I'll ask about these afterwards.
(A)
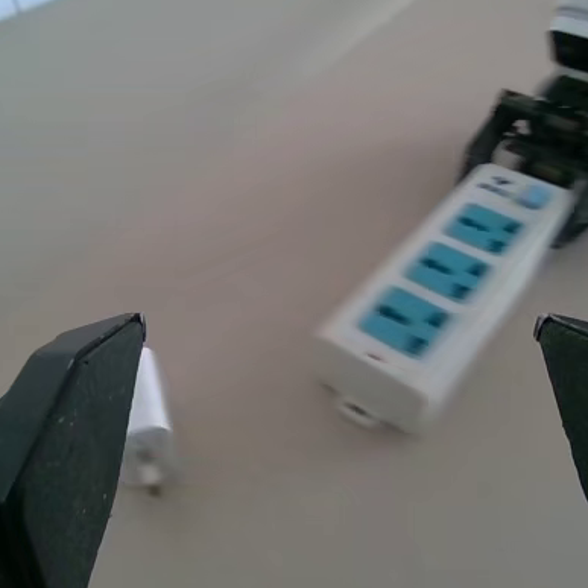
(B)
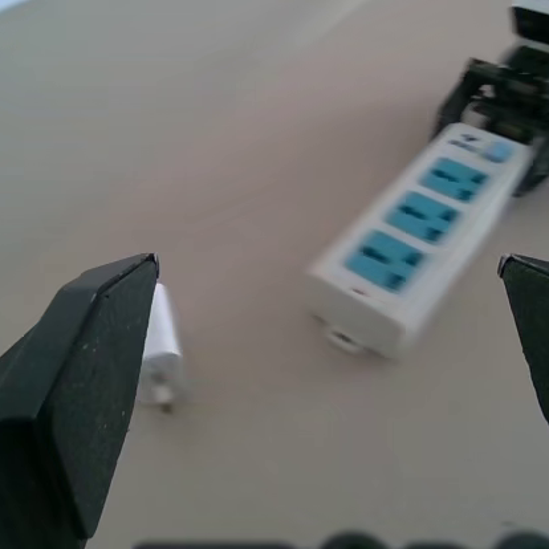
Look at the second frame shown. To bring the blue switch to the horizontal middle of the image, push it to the left.
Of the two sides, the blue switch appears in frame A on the right.
